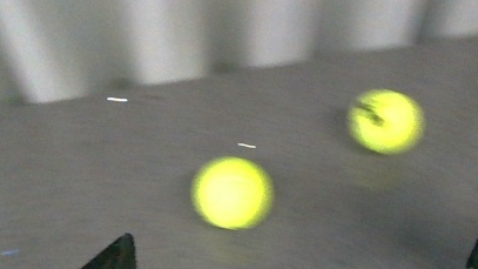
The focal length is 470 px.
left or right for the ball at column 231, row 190 left
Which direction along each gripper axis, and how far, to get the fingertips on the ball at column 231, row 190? left by 0.030 m / down by 0.167 m / forward by 0.272 m
